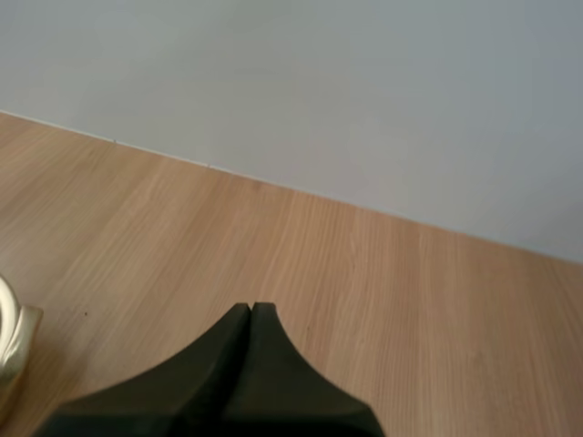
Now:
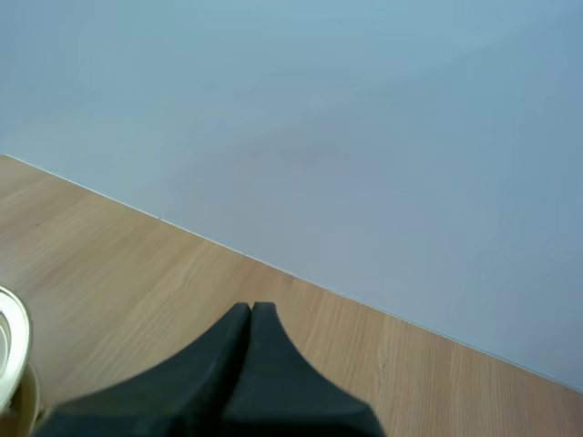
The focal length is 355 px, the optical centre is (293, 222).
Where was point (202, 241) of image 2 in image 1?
[164, 158]
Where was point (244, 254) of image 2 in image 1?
[209, 166]
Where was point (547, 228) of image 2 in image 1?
[502, 90]
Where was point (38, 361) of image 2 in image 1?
[14, 284]
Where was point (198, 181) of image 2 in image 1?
[147, 91]
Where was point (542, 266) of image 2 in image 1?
[498, 131]
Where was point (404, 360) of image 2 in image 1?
[376, 244]
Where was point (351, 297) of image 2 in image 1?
[320, 194]
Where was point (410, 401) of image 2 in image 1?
[382, 277]
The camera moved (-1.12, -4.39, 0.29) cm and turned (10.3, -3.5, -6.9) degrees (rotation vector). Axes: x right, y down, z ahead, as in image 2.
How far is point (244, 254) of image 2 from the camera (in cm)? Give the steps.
Match in image 1: (209, 166)
Lens distortion: small
Without the rotation = (209, 166) rotated by (-10.3, 3.5, 6.9) degrees = (236, 222)
Shift in y = 222 - 254 = -32 px
Pixels from centre = 222 - 222 = 0 px
Depth = (focal length * move down - pixels from centre * move ahead) / shift = (355 * (-4.39) - 0 * 0.29) / (-32) = (-1558.45 - 0) / (-32) = -1558.45 / (-32) = 48.7 cm
